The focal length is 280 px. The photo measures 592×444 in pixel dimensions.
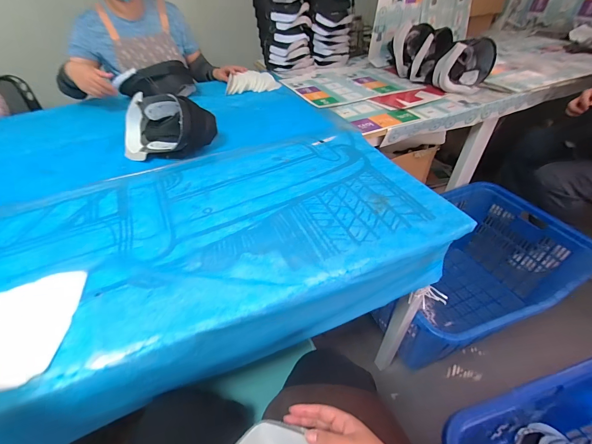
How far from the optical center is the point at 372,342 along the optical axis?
3.716ft

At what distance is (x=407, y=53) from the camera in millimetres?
1217

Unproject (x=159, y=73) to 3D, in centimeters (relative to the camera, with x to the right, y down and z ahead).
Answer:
(-50.8, -54.9, 104.9)

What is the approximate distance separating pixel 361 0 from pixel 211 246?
5.034 ft

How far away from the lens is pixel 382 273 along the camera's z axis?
51.6cm

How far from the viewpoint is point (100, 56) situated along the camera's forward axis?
3.830 ft

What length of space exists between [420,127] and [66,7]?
2.08 metres

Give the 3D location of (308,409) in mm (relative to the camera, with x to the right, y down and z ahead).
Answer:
(16, 260, 389)

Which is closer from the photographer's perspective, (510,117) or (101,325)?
(101,325)

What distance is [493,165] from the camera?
1.73m

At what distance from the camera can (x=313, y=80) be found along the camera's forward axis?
125.5cm

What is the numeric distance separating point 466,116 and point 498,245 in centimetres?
69.0

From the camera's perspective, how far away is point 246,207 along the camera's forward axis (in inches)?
24.18

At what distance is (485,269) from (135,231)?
1.53 metres

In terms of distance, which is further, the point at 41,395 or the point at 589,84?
the point at 589,84

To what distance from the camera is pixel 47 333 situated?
40.6cm

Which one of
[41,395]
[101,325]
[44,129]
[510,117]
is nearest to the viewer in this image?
[41,395]

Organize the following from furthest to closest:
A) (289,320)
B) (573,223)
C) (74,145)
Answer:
(573,223) → (74,145) → (289,320)

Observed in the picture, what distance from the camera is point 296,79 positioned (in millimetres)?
1281

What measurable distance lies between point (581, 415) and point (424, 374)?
1.410 ft

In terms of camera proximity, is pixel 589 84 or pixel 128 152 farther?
pixel 589 84

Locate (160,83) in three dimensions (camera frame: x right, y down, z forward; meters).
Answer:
(-0.510, -0.517, 1.064)

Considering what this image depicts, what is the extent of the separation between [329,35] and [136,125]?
1.01m
